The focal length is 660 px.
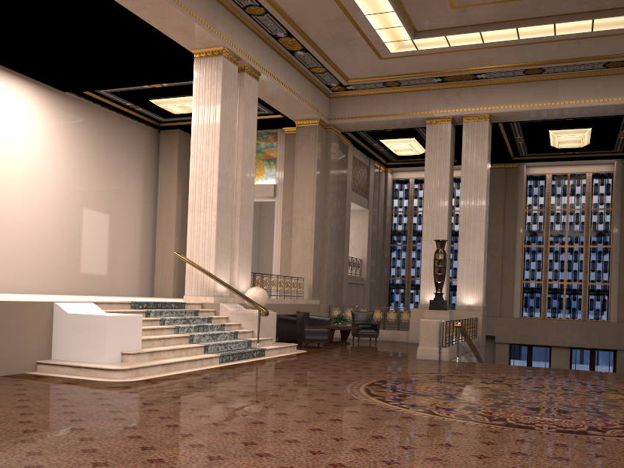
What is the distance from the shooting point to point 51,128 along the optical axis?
17377 mm

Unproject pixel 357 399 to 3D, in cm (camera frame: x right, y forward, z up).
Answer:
(54, 761, -192)

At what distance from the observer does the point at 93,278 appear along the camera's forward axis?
61.5 feet

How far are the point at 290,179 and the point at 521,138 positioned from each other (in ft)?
24.7

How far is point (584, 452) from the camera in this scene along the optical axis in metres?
5.26

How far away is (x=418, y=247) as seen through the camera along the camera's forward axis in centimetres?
2636

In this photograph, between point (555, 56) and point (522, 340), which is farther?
point (522, 340)

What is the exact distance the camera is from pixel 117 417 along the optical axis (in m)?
5.92

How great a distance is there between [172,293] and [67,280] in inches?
153

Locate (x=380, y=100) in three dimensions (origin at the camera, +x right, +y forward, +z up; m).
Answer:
(1.97, 19.61, 3.83)

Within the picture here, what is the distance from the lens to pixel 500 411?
23.5 ft

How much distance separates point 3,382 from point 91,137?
1218 cm

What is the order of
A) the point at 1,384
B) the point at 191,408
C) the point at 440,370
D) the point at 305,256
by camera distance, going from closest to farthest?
the point at 191,408 → the point at 1,384 → the point at 440,370 → the point at 305,256

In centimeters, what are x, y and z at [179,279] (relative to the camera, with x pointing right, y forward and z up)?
(-428, 2128, -147)

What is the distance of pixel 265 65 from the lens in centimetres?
1603

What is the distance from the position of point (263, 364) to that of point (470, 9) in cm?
892

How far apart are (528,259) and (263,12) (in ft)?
48.5

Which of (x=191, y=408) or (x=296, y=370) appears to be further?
(x=296, y=370)

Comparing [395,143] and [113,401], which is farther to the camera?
[395,143]

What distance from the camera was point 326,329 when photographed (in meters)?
14.9

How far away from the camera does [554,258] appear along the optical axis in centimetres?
2452

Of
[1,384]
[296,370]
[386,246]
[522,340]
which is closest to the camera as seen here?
[1,384]

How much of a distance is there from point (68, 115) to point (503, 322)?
16032mm
